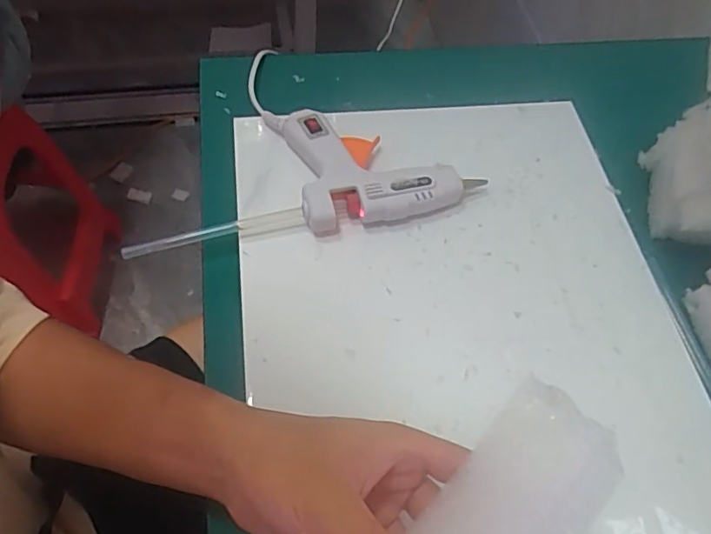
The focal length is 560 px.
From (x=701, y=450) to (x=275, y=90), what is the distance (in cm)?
43.1

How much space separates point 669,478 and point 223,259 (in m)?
0.327

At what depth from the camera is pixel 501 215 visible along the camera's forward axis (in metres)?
0.433

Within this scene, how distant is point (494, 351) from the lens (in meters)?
0.374

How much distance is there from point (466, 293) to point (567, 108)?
222 mm

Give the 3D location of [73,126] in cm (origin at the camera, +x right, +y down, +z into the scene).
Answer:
(-75.4, -37.5, 148.7)

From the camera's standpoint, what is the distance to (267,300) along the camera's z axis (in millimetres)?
383

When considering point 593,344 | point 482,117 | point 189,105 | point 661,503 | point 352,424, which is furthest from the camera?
point 189,105

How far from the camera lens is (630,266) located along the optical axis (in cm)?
41.3

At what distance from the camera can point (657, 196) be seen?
44.7 cm

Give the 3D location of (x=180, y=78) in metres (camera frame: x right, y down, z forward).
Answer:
(-0.479, -0.514, 1.519)

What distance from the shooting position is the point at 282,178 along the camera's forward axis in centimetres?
44.1

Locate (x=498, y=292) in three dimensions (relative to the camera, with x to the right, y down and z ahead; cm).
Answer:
(10.2, 1.8, 39.7)

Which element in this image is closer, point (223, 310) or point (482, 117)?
point (223, 310)

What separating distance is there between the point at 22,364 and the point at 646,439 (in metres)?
0.396

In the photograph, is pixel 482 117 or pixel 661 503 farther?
pixel 482 117

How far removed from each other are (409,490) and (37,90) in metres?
1.618

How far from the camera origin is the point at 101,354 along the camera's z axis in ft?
1.134

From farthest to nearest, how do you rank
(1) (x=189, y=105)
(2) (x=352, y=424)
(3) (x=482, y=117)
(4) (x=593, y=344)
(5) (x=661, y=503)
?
(1) (x=189, y=105) → (3) (x=482, y=117) → (4) (x=593, y=344) → (5) (x=661, y=503) → (2) (x=352, y=424)

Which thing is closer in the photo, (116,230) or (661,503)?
(661,503)

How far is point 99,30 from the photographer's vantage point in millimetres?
1587

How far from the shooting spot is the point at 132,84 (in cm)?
153.2

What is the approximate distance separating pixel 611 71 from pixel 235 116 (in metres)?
0.385
